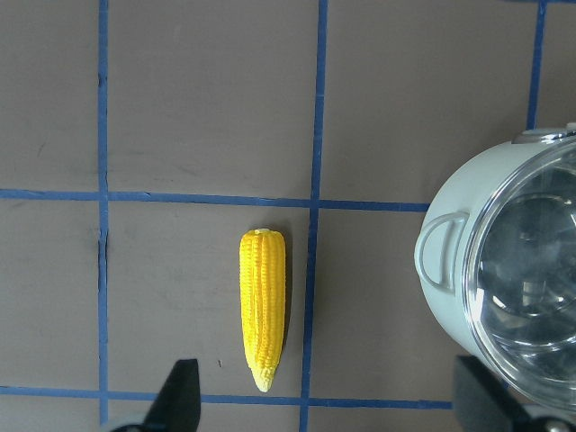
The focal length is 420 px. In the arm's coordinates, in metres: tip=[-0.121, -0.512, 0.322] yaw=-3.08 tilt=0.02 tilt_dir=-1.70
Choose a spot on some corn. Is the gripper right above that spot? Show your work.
Corn: at (263, 247)
Spot straight below the gripper: (300, 243)
Error right in the picture ≈ -0.040 m
Error up in the picture ≈ 0.002 m
Picture right, in the arm's axes = (cos(yaw), sin(yaw)) = (cos(-3.08), sin(-3.08)) = (-0.998, -0.062)
Picture up, in the arm's axes = (-sin(yaw), cos(yaw)) = (0.062, -0.998)
Move = error right × picture right + error up × picture up = -0.040 × (-0.998, -0.062) + 0.002 × (0.062, -0.998) = (0.040, 0.000) m
Goal = tip + move = (-0.121, -0.512) + (0.040, 0.000) = (-0.081, -0.512) m
Length of the move = √(0.040² + 0.000²) = 0.040 m
Lined up (within 0.02 m)? 0.040 ≥ 0.02, so no
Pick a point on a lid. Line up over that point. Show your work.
Lid: at (520, 251)
Spot straight below the gripper: (300, 243)
Error right in the picture ≈ 0.231 m
Error up in the picture ≈ -0.004 m
Picture right, in the arm's axes = (cos(yaw), sin(yaw)) = (cos(-3.08), sin(-3.08)) = (-0.998, -0.062)
Picture up, in the arm's axes = (-sin(yaw), cos(yaw)) = (0.062, -0.998)
Move = error right × picture right + error up × picture up = 0.231 × (-0.998, -0.062) + (-0.004) × (0.062, -0.998) = (-0.231, -0.010) m
Goal = tip + move = (-0.121, -0.512) + (-0.231, -0.010) = (-0.352, -0.522) m
Length of the move = √((-0.231)² + (-0.010)²) = 0.231 m
Lined up to begin with (within 0.02 m)? 0.231 ≥ 0.02, so no
